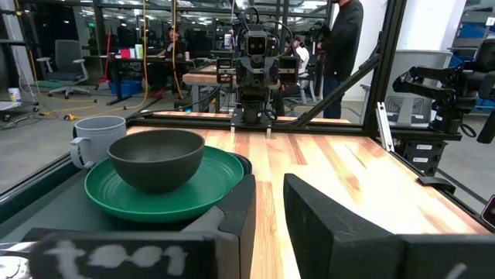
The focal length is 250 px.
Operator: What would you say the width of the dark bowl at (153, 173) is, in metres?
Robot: It measures about 0.125 metres.
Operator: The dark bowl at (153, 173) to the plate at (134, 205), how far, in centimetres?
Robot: Somewhere around 7.2 centimetres.
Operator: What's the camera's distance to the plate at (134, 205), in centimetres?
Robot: Roughly 37.8 centimetres from the viewpoint.
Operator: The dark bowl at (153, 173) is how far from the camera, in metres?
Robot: Close to 0.350 metres.
